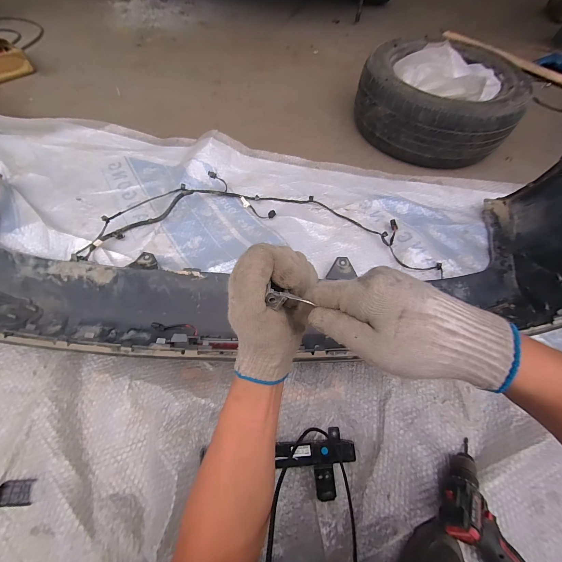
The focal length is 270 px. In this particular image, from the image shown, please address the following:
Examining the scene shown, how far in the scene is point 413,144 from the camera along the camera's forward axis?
94.3cm

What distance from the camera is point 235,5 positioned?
176.0 centimetres

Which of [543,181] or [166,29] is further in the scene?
[166,29]

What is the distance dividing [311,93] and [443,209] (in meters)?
0.855

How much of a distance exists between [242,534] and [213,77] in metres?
1.654

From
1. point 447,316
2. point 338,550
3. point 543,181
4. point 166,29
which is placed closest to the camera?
point 447,316

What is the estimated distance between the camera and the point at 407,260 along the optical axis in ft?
2.595

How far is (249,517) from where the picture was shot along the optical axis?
0.813ft

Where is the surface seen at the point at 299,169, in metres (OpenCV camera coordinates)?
(0.070, -0.417, 0.989)

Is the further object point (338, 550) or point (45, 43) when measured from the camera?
point (45, 43)

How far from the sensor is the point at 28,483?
19.79 inches

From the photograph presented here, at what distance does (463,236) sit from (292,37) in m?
1.592

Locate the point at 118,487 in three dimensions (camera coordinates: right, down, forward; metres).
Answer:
(-0.311, 0.396, 0.514)

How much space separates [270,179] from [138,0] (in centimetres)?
191.9

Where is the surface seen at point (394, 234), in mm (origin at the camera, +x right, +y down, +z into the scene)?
(364, -149, 846)

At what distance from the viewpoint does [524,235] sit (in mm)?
805

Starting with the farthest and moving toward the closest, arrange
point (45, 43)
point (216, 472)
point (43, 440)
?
point (45, 43) → point (43, 440) → point (216, 472)

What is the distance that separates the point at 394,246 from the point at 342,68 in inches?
45.77

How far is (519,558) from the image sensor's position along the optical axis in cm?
45.1

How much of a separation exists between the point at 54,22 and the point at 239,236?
191.9 centimetres

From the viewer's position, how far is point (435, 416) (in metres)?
0.581

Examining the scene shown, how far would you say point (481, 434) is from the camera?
22.41 inches
